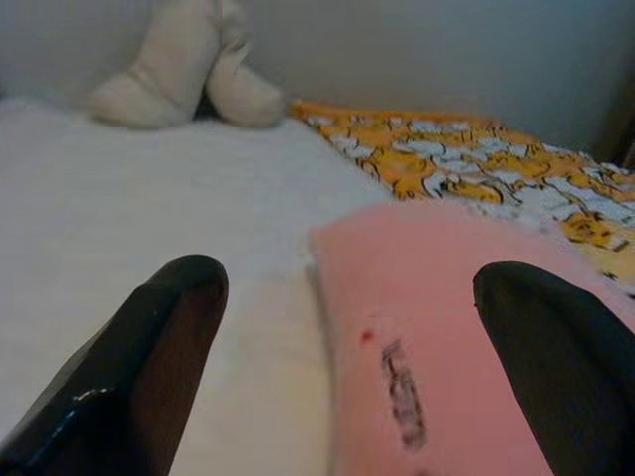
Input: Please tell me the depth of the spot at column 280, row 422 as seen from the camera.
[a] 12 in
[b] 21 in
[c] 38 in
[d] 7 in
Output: [a]
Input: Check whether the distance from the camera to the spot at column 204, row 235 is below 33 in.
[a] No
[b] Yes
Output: [b]
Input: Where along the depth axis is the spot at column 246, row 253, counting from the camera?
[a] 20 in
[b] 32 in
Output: [a]
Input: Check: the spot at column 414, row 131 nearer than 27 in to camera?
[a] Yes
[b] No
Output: [b]
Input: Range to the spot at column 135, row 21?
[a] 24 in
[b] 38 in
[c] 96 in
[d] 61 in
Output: [b]
